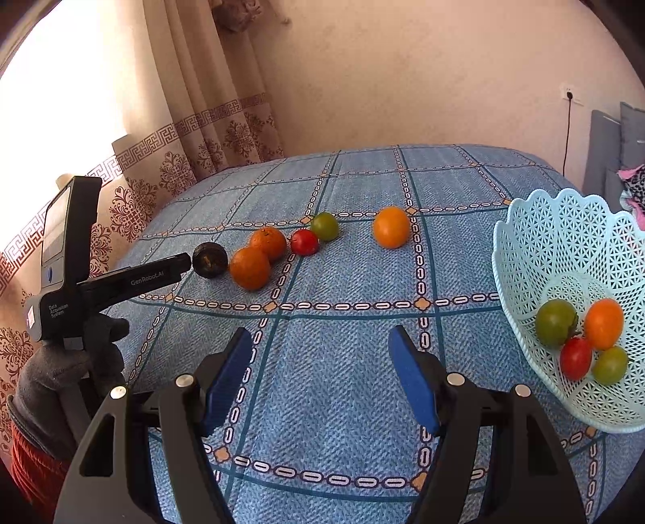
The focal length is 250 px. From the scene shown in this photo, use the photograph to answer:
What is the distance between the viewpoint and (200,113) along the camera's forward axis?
574 millimetres

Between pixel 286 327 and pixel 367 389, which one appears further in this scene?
pixel 286 327

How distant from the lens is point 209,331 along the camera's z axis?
8.00 inches

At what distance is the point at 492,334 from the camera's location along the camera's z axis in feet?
0.46

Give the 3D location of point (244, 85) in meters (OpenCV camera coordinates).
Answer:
(-0.332, -0.793, 0.838)

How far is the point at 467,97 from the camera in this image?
29.46 inches

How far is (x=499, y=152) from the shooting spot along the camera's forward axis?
1.150 feet

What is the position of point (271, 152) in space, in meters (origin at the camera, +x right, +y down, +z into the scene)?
(-0.229, -0.542, 1.076)

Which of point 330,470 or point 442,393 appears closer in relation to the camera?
point 442,393

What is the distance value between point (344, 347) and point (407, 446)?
0.275 ft

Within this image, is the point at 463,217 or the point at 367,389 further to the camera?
the point at 463,217

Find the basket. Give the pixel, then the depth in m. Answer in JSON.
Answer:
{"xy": [524, 258], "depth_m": 0.153}

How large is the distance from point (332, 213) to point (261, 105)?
95.3 cm

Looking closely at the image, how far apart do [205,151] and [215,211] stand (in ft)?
1.26

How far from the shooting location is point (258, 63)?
83.4cm

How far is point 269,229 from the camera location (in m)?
0.25

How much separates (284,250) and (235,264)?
0.181 feet

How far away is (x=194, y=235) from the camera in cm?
33.0
